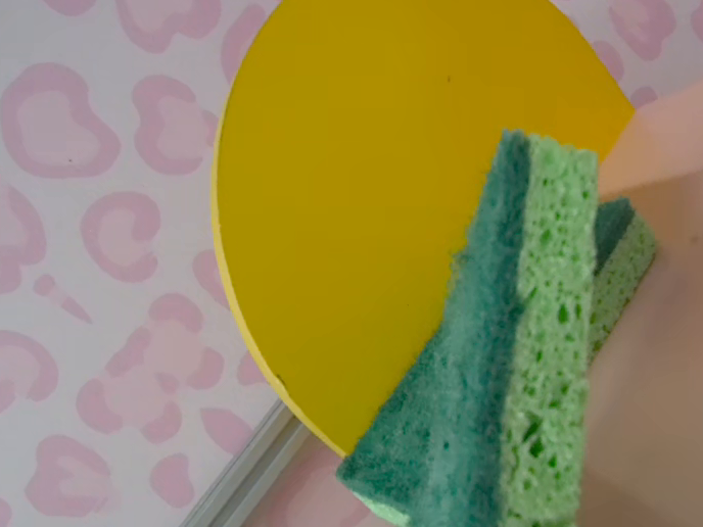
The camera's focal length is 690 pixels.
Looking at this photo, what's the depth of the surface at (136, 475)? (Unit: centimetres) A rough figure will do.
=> ~52 centimetres
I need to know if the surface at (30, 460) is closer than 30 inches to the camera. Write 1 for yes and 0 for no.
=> 1
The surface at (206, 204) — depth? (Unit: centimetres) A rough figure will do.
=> ~55 centimetres
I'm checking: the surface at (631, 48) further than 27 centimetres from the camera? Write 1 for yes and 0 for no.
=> 1
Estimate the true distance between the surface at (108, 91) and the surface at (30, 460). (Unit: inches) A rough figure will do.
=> ~10 inches
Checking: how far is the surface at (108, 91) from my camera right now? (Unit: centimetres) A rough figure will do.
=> ~54 centimetres
